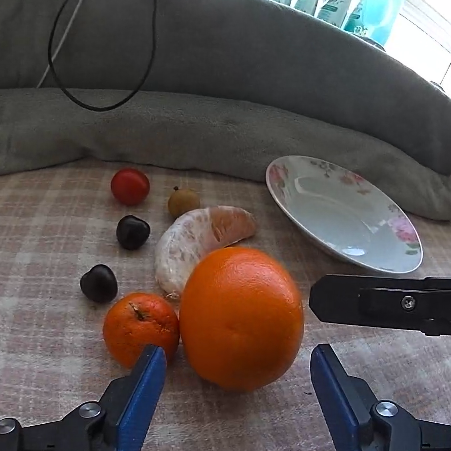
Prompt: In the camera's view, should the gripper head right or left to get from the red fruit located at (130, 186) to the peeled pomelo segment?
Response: right

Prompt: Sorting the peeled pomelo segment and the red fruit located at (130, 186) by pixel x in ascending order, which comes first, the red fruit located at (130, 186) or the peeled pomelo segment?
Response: the red fruit

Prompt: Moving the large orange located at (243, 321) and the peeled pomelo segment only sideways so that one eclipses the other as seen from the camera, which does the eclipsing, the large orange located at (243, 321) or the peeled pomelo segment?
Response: the large orange

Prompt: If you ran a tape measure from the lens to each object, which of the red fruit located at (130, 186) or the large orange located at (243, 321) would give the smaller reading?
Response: the large orange

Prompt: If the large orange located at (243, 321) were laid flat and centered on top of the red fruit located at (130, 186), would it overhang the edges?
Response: yes

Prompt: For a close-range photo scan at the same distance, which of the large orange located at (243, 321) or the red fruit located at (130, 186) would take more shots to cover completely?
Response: the large orange

